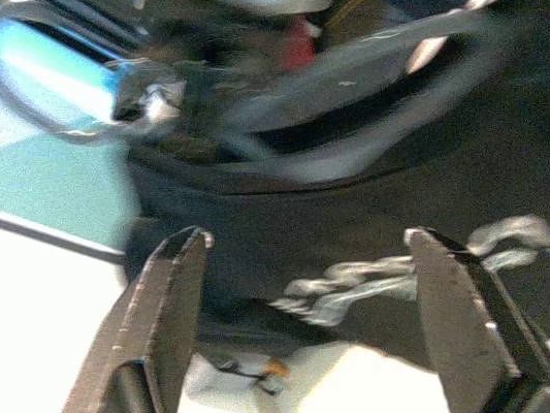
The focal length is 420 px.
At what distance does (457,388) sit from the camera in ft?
0.275

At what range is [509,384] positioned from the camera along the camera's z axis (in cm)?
6.9

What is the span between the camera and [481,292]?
7.9 cm

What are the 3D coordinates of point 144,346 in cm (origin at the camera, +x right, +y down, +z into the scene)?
(-2.1, 2.3, 7.0)

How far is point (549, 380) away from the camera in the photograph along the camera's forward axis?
0.065 meters

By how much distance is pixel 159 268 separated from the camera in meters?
0.086

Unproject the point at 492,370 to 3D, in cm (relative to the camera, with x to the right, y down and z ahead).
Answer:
(3.7, 2.8, 7.2)

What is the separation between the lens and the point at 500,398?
72mm

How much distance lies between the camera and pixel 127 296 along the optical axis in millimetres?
81

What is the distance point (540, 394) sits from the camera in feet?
0.214

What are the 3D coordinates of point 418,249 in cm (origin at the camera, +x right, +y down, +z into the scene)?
(3.6, 1.1, 10.8)

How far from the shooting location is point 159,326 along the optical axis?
74 millimetres
